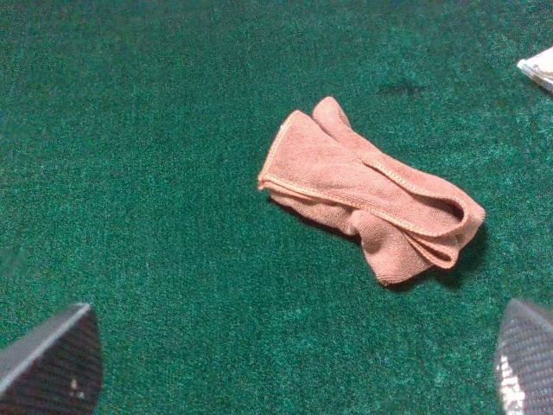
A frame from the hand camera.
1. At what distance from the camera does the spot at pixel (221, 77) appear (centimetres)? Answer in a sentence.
The z-distance from the camera to the spot at pixel (221, 77) is 48cm.
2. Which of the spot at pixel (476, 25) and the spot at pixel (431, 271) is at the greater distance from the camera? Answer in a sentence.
Of the spot at pixel (476, 25) and the spot at pixel (431, 271), the more distant from the viewpoint is the spot at pixel (476, 25).
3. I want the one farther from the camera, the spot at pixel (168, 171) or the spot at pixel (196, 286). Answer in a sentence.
Given the spot at pixel (168, 171) and the spot at pixel (196, 286), the farther one from the lens is the spot at pixel (168, 171).
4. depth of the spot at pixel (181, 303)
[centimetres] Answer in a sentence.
Measured from the camera, the spot at pixel (181, 303) is 34cm away.
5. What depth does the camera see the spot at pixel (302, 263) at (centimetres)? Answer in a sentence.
The photo places the spot at pixel (302, 263) at a depth of 35cm.
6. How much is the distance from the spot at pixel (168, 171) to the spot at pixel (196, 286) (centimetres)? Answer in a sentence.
The segment joining the spot at pixel (168, 171) and the spot at pixel (196, 286) has a length of 11cm.
